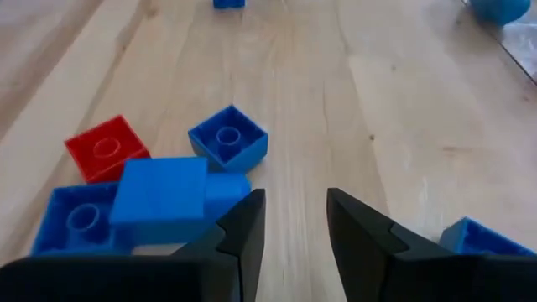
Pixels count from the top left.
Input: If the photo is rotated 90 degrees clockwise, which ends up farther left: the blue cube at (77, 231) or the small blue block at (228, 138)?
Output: the blue cube
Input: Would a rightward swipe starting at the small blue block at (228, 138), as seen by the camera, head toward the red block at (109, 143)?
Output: no
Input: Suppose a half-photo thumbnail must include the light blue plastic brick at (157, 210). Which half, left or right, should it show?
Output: left
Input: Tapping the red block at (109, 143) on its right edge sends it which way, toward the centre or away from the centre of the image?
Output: away from the centre
